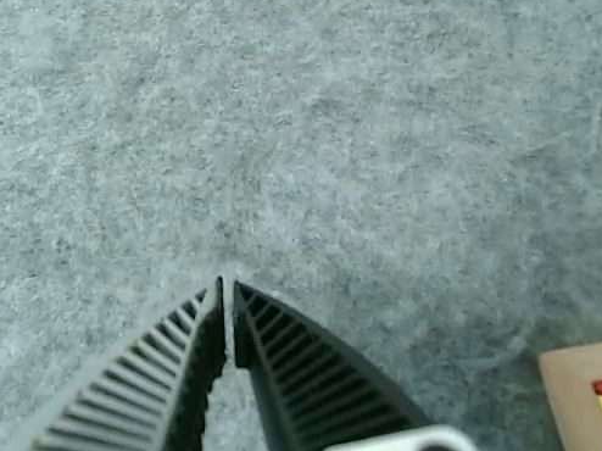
which nearer the spot at (408,266) or the grey felt bench @ (260,90) = the spot at (408,266)
shallower of the spot at (503,237) and the spot at (452,57) = the spot at (503,237)
depth to the spot at (26,317) = 18.5 cm
point-to-point distance the spot at (145,229)–the grey felt bench @ (260,90) = 6.5 cm
depth to the spot at (294,302) = 16.7 cm
viewer distance to the spot at (282,237) = 17.6 cm
measured depth of the spot at (145,229) = 18.8 cm
Euclidean distance the spot at (452,57) to the spot at (26,317) = 16.9 cm
